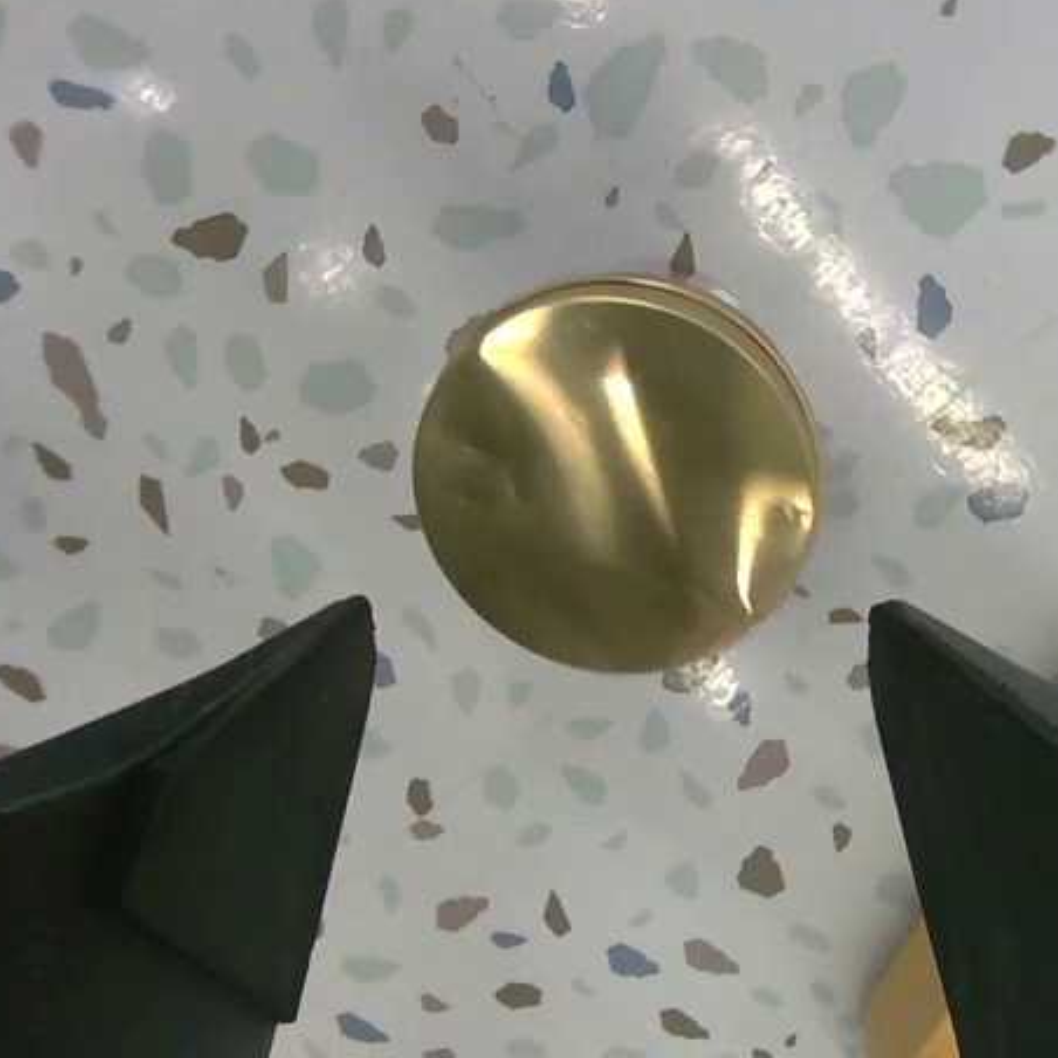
Operator: is the gold lid at x=616, y=466 thinner than 4 in across
Return a boolean.
Robot: true
Operator: What is the depth value of the gold lid at x=616, y=466? [inches]
Robot: 7.2 in
